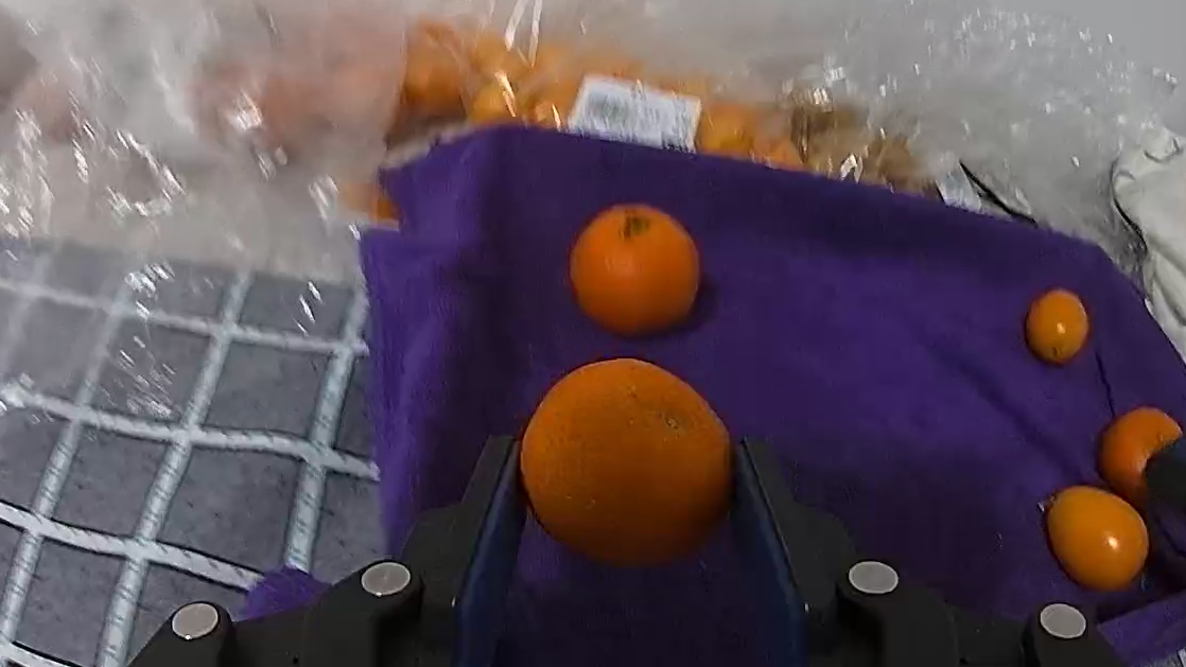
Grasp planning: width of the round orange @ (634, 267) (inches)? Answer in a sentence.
A grasp on the round orange @ (634, 267) requires a jaw opening of about 1.6in.
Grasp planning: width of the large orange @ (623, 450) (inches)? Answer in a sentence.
A grasp on the large orange @ (623, 450) requires a jaw opening of about 1.5in.
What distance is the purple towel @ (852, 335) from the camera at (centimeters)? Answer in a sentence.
The distance between the lens and the purple towel @ (852, 335) is 24.3cm.
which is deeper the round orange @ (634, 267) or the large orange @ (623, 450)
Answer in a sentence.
Given the round orange @ (634, 267) and the large orange @ (623, 450), the farther one from the lens is the round orange.
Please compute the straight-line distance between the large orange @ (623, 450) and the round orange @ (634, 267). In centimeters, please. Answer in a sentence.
distance from the large orange @ (623, 450) to the round orange @ (634, 267) is roughly 10.2cm
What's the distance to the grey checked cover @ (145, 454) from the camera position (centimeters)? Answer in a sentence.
The distance between the lens and the grey checked cover @ (145, 454) is 14.1cm.
